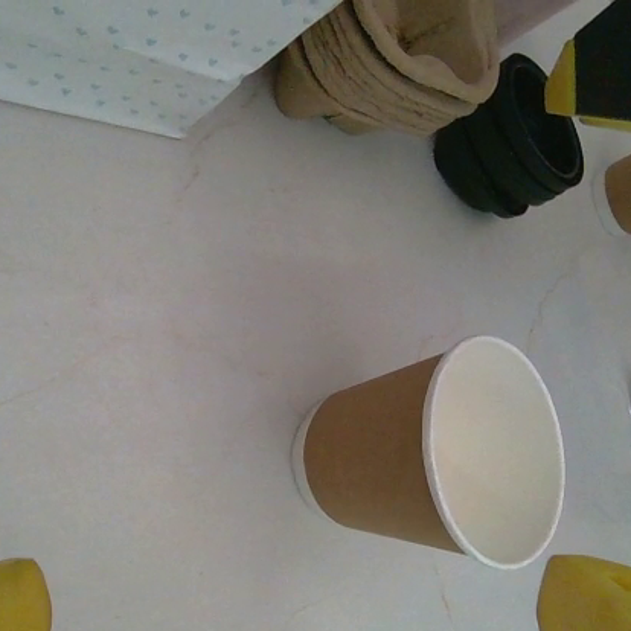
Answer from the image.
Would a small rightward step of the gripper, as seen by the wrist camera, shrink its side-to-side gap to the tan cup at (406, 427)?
yes
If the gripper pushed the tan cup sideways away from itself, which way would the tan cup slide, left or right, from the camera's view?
right
